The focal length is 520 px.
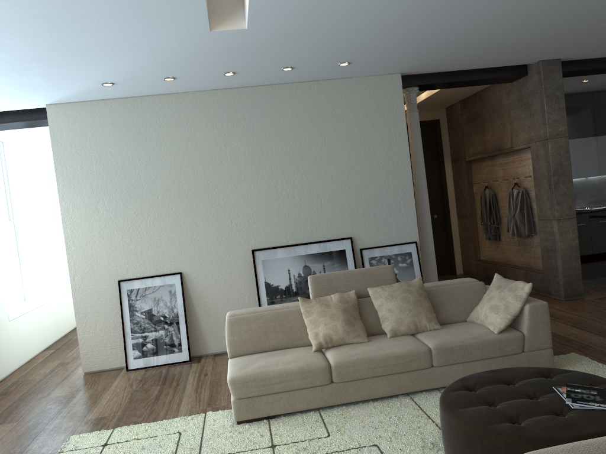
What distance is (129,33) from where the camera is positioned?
12.8ft

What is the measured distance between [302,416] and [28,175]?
5.90 metres

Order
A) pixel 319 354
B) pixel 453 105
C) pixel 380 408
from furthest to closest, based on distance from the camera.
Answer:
pixel 453 105, pixel 319 354, pixel 380 408

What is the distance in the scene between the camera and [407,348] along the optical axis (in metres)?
4.06

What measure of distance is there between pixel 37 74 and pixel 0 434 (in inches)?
121

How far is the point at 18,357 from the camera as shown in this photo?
21.3ft

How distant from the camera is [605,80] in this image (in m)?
8.46

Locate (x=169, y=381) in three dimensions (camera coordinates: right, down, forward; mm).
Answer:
(-1319, 1529, 5187)

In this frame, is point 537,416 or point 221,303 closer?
point 537,416

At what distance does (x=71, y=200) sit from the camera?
5.78 metres

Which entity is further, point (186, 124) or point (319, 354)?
point (186, 124)

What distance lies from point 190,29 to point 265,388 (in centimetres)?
275

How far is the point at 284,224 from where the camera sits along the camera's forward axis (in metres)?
6.08

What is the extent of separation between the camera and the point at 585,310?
237 inches

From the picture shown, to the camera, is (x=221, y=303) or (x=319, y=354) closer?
(x=319, y=354)

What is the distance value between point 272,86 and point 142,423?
381 centimetres

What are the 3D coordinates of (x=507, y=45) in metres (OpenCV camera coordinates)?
(2.15, -1.92, 5.53)

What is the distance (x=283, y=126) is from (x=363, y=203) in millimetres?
1285

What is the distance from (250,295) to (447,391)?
325 cm

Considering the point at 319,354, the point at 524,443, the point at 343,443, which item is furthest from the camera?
the point at 319,354

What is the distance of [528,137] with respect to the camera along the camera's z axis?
6898 millimetres

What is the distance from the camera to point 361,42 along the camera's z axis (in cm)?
483

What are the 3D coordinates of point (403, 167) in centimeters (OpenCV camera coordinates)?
(119, -71, 625)
